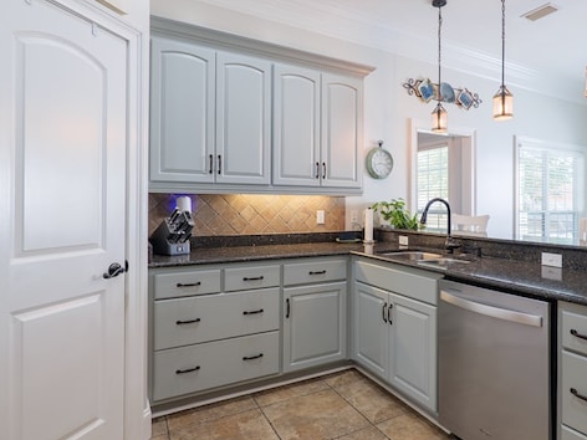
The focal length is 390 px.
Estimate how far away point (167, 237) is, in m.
2.553
